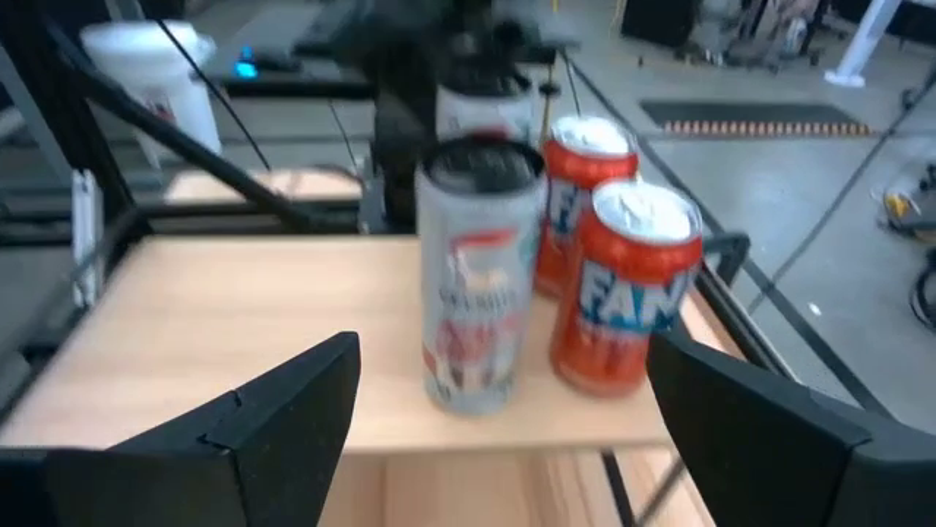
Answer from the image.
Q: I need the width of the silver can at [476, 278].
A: Around 5.3 cm, I'd say.
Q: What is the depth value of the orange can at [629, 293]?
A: It's roughly 24.2 cm from the lens.
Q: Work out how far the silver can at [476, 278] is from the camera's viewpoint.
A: Somewhere near 21.7 cm.
